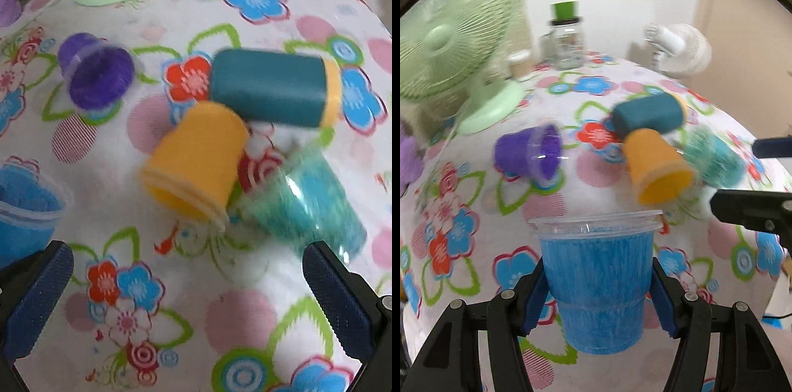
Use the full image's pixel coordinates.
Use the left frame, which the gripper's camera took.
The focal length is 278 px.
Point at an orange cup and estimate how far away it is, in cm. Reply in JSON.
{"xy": [196, 158], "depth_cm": 17.4}
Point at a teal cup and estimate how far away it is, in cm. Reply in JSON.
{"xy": [306, 208], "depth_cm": 15.6}
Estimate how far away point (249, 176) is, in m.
0.231
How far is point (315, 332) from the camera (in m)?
0.177
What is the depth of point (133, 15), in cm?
32.5
